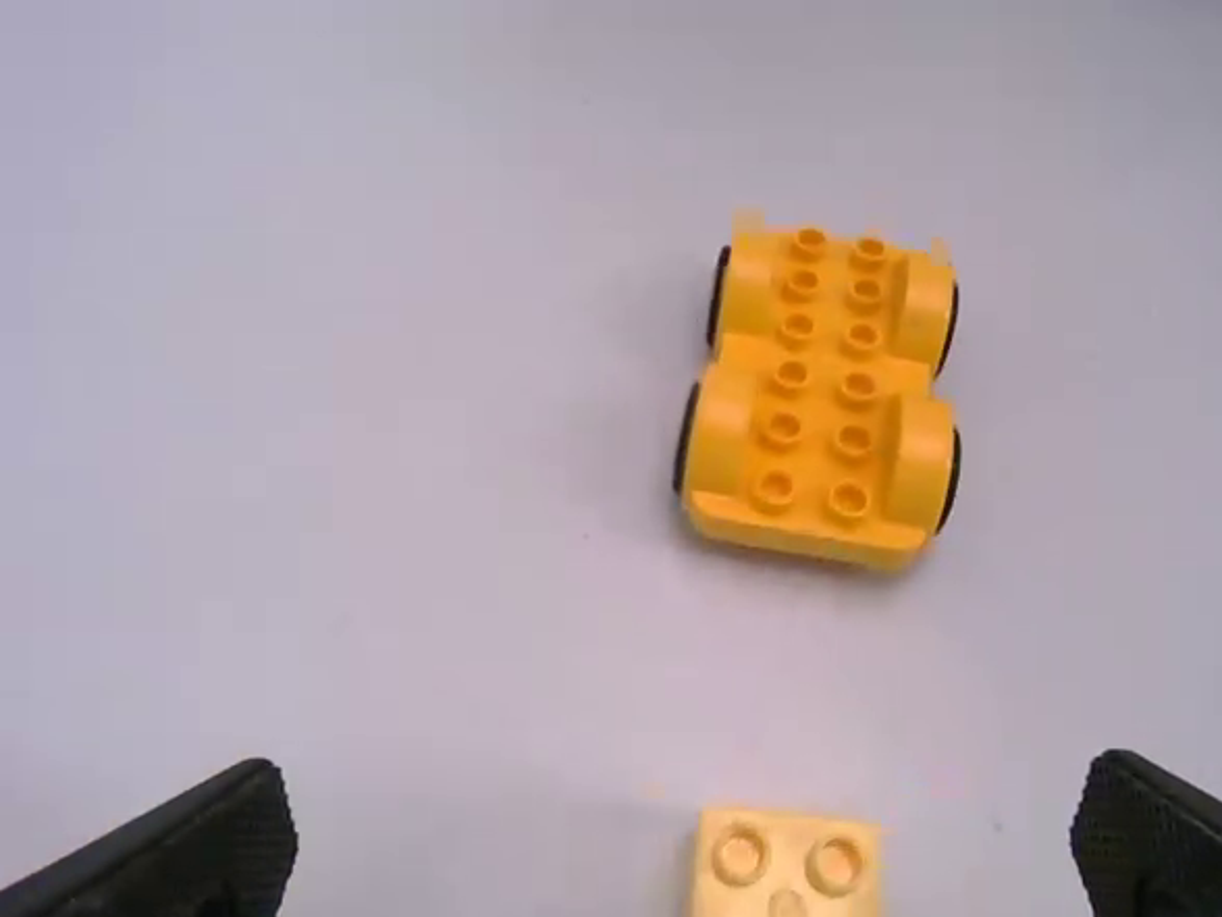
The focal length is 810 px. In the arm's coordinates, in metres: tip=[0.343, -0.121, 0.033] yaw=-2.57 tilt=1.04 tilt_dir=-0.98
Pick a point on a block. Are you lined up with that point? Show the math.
Block: pixel (786, 905)
Going straight down, the gripper lands at: (695, 877)
Error right in the picture ≈ 0.015 m
Error up in the picture ≈ -0.005 m
Picture right, in the arm's axes = (cos(yaw), sin(yaw)) = (cos(-2.57), sin(-2.57)) = (-0.841, -0.541)
Picture up, in the arm's axes = (-sin(yaw), cos(yaw)) = (0.541, -0.841)
Move = error right × picture right + error up × picture up = 0.015 × (-0.841, -0.541) + (-0.005) × (0.541, -0.841) = (-0.015, -0.004) m
Goal = tip + move = (0.343, -0.121) + (-0.015, -0.004) = (0.328, -0.125) m
Distance to move = √((-0.015)² + (-0.004)²) = 0.016 m
Lined up (within 0.02 m)? 0.016 < 0.02, so yes
